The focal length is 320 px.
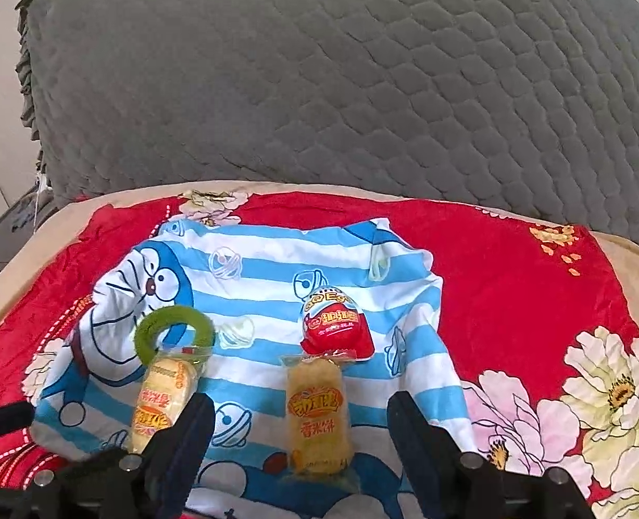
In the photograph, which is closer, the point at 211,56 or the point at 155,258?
the point at 155,258

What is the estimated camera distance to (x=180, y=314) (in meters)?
0.277

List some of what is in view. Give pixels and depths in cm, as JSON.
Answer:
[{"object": "large grey quilted cushion", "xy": [359, 80], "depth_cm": 42.4}]

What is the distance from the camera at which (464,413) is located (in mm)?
156

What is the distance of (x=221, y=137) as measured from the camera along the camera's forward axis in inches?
19.45

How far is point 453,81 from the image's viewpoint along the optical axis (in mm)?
398

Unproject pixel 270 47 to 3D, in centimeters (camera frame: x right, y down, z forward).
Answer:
(-6.8, -33.0, 40.9)

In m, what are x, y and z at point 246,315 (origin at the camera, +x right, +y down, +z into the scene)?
(-0.067, 0.051, 0.286)

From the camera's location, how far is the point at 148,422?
17.9 centimetres

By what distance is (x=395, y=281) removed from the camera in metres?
0.257

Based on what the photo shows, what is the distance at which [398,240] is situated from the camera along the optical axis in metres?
0.255

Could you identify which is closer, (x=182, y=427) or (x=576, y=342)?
(x=182, y=427)

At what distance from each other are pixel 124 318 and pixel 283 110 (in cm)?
37.4

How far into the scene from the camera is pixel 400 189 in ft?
1.650

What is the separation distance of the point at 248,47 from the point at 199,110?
134 millimetres

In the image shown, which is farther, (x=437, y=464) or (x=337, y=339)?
(x=337, y=339)

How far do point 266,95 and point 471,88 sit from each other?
31.1 cm

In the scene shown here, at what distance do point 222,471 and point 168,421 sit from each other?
0.052 m
